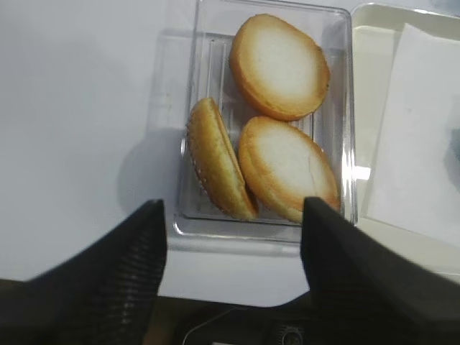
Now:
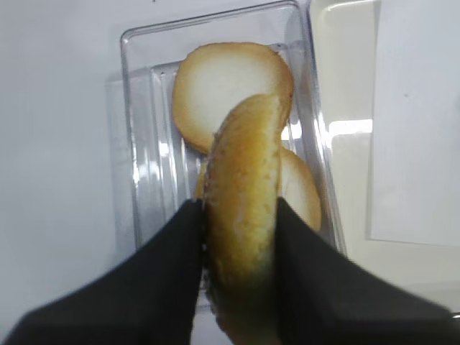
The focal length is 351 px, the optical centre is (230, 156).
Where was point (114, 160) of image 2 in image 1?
[153, 104]
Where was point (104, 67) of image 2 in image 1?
[160, 21]
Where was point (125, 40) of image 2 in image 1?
[201, 1]
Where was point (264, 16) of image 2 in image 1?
[309, 19]
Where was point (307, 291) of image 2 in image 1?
on the gripper
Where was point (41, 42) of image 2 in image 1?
out of view
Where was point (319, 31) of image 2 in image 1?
[352, 43]
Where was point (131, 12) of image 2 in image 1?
out of view
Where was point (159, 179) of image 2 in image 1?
hidden
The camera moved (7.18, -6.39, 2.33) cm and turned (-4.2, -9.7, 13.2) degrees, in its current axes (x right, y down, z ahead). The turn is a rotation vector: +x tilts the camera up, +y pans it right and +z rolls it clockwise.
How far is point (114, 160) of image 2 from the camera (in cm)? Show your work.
Same point in image 1: (153, 104)
Lens distortion: small
Corrected for the turn = (153, 104) rotated by (4.2, 9.7, -13.2) degrees = (200, 91)
Parallax in x = 200 − 114 = 86 px
Pixels from centre = 200 − 230 = -30 px
Depth = (focal length × move right − pixels from centre × move ahead) / parallax = (351 × 7.18 − (-30) × 2.33) / 86 = (2520.18 − (-69.9)) / 86 = 2590.08 / 86 = 30.1 cm
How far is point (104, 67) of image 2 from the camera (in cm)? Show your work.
Same point in image 1: (160, 21)
Lens distortion: small
Corrected for the turn = (160, 21) rotated by (4.2, 9.7, -13.2) degrees = (187, 8)
Parallax in x = 187 − 104 = 83 px
Pixels from centre = 187 − 230 = -43 px
Depth = (focal length × move right − pixels from centre × move ahead) / parallax = (351 × 7.18 − (-43) × 2.33) / 83 = (2520.18 − (-100.19)) / 83 = 2620.37 / 83 = 31.6 cm
